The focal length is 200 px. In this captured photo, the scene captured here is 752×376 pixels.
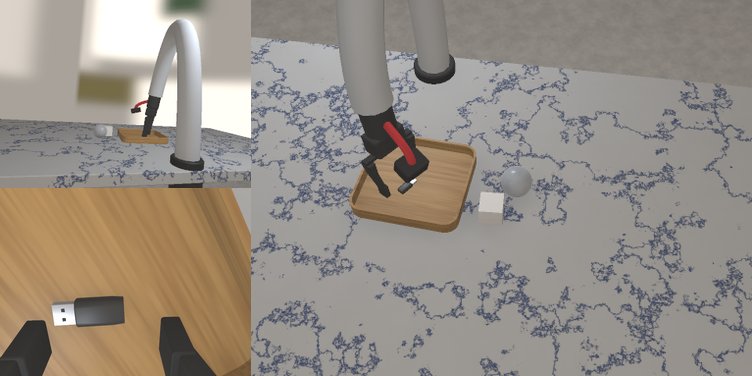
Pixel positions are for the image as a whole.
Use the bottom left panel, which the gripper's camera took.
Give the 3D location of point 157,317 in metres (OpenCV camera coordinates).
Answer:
(0.019, 0.021, 0.115)

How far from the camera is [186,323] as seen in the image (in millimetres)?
117

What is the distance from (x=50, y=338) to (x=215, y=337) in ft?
0.32

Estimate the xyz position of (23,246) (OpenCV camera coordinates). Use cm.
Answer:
(-5.2, -1.8, 10.2)

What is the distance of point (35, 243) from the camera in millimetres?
102

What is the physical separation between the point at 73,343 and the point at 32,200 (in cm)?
7.9

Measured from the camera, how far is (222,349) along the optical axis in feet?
0.40

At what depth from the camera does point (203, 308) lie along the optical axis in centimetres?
11.5

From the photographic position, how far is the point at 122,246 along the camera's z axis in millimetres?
104

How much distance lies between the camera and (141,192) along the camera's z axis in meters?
0.10

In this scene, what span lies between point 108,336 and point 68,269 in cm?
4.5

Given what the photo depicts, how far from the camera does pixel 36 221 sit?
99 mm

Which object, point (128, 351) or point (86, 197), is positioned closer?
point (86, 197)

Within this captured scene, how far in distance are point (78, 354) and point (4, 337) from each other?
0.04 meters

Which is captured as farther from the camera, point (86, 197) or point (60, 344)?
point (60, 344)

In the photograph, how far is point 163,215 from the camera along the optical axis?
0.331 ft
